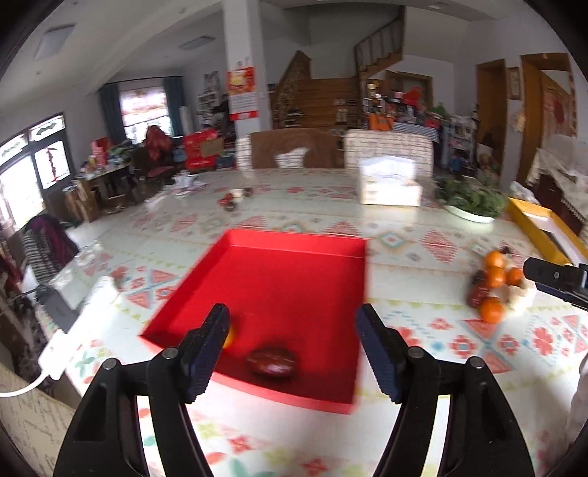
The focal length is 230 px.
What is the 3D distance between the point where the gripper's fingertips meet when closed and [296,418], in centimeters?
12.0

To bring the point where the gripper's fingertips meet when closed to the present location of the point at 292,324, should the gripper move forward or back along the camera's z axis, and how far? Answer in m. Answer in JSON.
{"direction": "forward", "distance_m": 0.116}

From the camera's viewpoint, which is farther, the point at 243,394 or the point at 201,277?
the point at 201,277

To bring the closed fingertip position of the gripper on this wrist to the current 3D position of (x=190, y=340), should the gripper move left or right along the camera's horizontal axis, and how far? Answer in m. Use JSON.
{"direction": "left", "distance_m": 0.040}

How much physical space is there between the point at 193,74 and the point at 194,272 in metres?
7.250

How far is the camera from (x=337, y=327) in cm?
23.7

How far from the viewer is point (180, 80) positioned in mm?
4796

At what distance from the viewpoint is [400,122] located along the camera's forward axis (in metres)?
2.353

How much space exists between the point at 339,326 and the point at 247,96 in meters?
2.732

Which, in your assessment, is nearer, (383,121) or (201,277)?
(201,277)

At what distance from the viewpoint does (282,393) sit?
146mm

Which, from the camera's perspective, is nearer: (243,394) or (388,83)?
(243,394)

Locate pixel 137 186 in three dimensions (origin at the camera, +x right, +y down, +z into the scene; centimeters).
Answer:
(-240.0, -93.2, 278.3)

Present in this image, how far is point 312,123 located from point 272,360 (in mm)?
3876

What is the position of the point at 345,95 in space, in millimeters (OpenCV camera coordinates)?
(919, -2704, 3276)

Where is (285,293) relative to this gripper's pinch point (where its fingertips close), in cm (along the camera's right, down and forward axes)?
(-1.0, 2.4, 15.7)

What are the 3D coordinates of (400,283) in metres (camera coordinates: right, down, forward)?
(0.148, 0.049, 0.284)

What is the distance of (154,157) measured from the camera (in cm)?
283.0

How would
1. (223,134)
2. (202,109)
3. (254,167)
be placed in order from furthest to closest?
(202,109), (223,134), (254,167)

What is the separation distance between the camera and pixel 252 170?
2.691 ft

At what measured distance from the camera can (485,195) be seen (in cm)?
37.4

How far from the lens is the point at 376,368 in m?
0.075

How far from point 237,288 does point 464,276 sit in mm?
342

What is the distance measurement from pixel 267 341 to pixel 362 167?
0.415m

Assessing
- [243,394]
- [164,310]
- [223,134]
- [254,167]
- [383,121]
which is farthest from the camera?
[223,134]

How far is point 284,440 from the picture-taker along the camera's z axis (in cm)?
14.1

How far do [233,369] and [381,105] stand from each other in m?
3.090
